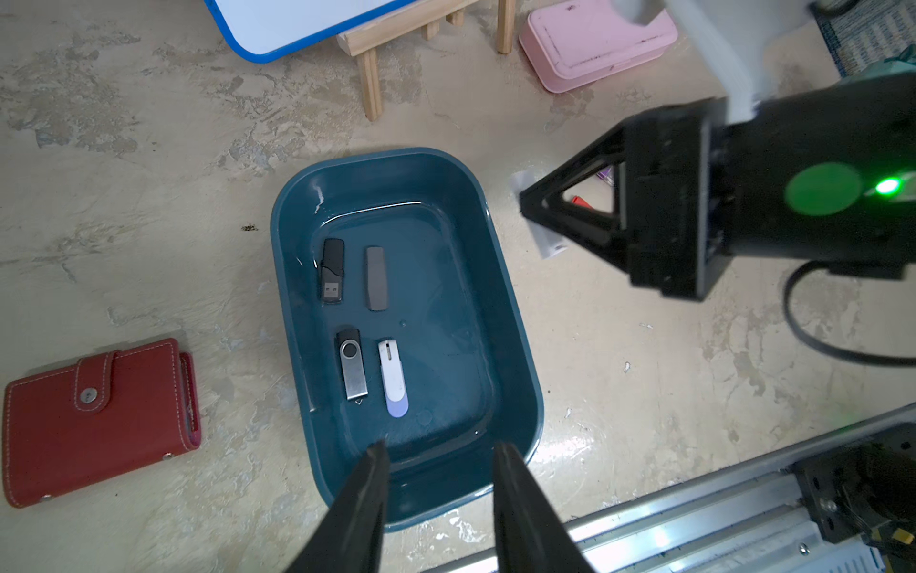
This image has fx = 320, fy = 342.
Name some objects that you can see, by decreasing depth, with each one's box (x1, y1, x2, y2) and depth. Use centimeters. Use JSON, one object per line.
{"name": "pink case", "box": [520, 0, 678, 93], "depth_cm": 35.6}
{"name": "dark teal plastic tray", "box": [271, 149, 543, 531], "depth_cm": 29.9}
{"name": "USB flash drive", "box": [365, 246, 388, 311], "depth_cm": 28.6}
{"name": "USB flash drive", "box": [319, 238, 344, 303], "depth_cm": 27.9}
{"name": "USB flash drive", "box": [378, 339, 408, 418], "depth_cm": 26.8}
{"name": "USB flash drive", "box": [335, 329, 368, 400], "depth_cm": 26.6}

